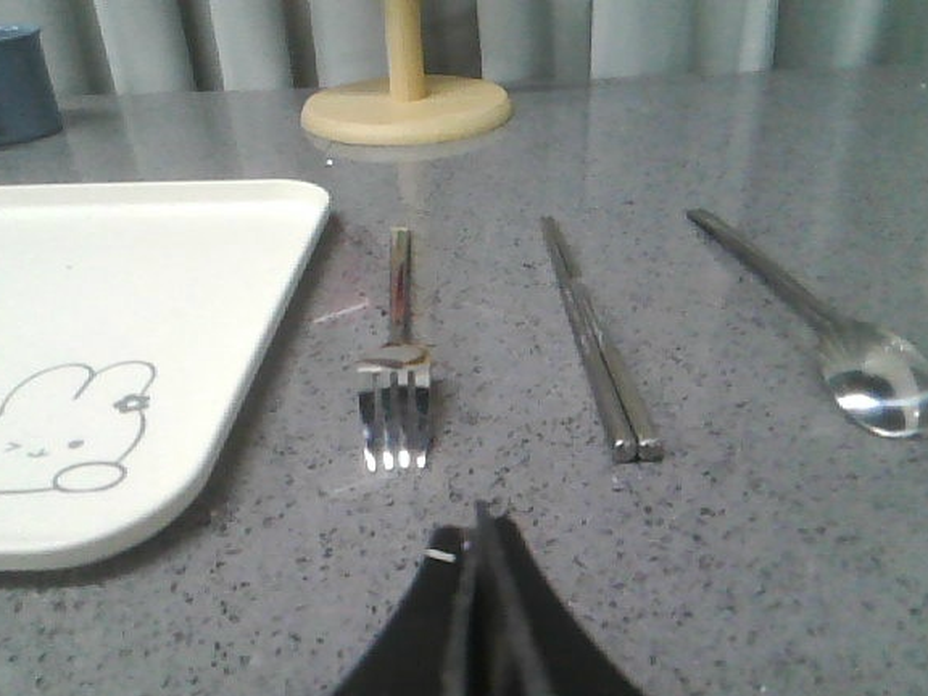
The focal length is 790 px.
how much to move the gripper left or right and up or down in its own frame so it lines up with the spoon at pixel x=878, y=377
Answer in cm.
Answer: 12.8cm right and 2.2cm down
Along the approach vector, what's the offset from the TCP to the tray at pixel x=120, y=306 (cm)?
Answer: 21.7cm
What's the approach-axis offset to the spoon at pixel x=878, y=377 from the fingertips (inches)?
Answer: 5.5in
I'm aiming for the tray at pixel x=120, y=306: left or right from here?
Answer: Left
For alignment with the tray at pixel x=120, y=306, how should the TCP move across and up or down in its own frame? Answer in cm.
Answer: 14.6cm left and 2.1cm down
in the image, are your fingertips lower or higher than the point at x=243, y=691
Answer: Higher
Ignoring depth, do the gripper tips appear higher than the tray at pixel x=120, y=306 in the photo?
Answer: No
